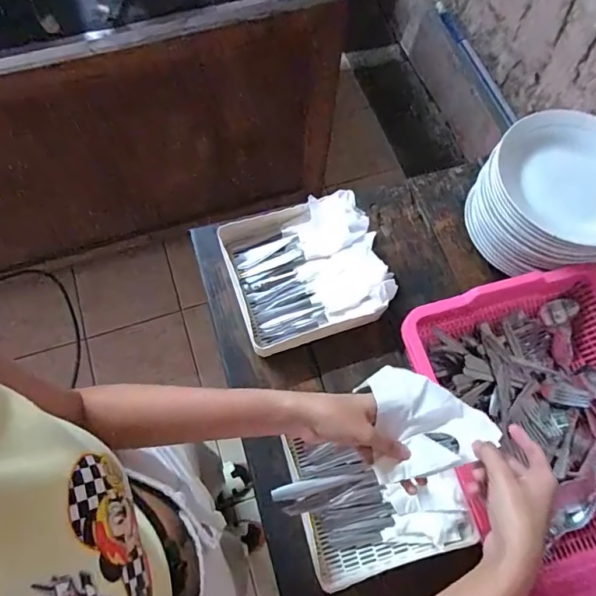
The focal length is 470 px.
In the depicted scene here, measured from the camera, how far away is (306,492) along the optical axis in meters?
0.443

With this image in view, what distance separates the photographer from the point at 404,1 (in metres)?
1.857

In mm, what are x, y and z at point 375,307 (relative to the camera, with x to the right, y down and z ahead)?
(114, 13, 685)

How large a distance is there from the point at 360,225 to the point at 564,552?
1.722 feet

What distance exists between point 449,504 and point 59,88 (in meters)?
0.975

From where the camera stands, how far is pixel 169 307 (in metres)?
1.423

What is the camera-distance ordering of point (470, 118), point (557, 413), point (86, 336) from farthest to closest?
point (470, 118) → point (86, 336) → point (557, 413)

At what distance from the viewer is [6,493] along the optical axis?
0.209m

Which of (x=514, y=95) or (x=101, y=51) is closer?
(x=101, y=51)

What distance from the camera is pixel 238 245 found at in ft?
2.521

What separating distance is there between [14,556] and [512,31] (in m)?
1.762

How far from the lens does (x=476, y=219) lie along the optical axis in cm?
78.1

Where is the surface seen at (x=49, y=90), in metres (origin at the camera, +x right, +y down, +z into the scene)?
(-0.469, -0.392, 0.880)

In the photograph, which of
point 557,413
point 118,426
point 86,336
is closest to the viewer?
point 118,426

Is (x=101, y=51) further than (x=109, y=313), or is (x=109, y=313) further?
(x=109, y=313)

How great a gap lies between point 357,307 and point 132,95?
66.8 centimetres

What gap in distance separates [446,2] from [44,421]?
1.946 m

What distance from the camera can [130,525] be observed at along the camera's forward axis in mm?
267

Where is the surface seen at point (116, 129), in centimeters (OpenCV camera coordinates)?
(-39.5, -36.6, 101.5)

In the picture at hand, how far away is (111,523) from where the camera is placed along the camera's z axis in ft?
0.826

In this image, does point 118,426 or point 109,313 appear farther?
point 109,313

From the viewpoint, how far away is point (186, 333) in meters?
1.416

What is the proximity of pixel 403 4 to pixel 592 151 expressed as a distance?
5.053 ft
